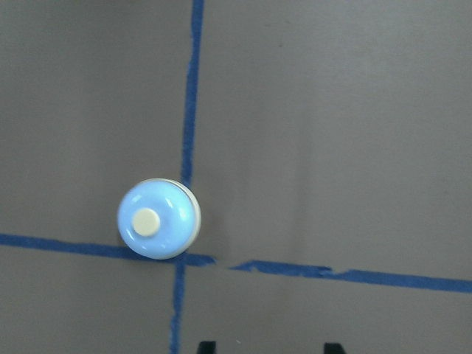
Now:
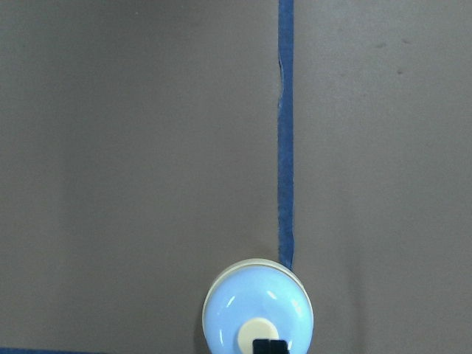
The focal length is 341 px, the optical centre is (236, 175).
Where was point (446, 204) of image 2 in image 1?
[304, 145]
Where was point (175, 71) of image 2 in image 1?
[113, 39]
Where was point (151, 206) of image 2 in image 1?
[92, 138]
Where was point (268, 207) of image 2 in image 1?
[175, 142]
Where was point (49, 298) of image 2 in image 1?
[19, 200]
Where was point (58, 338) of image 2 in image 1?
[25, 227]
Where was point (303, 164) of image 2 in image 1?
[202, 112]
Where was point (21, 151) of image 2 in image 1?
[0, 95]
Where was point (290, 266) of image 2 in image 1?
[188, 185]
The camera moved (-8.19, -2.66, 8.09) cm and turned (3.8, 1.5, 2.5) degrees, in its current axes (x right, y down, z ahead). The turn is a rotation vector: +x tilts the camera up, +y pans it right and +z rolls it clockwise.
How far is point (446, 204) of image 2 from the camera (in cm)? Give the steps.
In image 1: (304, 145)
Lens distortion: small
Corrected for the turn = (304, 145) rotated by (-3.8, -1.5, -2.5) degrees = (294, 165)
Shift in x = 294 - 446 = -152 px
Pixels from centre = 294 - 236 = 58 px
Depth = (focal length * move right - pixels from centre * move ahead) / shift = (341 * (-8.19) - 58 * 8.09) / (-152) = (-2792.79 - 469.22) / (-152) = -3262.01 / (-152) = 21.5 cm
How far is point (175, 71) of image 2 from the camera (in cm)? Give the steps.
In image 1: (113, 39)
Lens distortion: small
Corrected for the turn = (113, 39) rotated by (-3.8, -1.5, -2.5) degrees = (101, 69)
Shift in x = 101 - 175 = -74 px
Pixels from centre = 101 - 236 = -135 px
Depth = (focal length * move right - pixels from centre * move ahead) / shift = (341 * (-8.19) - (-135) * 8.09) / (-74) = (-2792.79 - (-1092.15)) / (-74) = -1700.64 / (-74) = 23.0 cm
